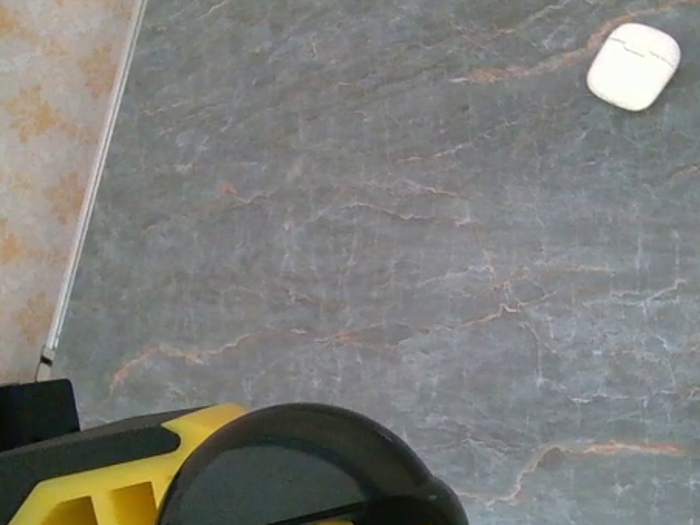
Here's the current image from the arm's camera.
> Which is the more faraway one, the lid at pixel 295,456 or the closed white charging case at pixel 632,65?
the closed white charging case
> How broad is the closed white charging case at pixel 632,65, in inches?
1.8 inches
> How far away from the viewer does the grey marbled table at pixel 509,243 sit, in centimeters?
39.9 centimeters
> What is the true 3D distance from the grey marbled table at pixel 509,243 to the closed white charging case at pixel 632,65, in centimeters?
12.6 centimeters
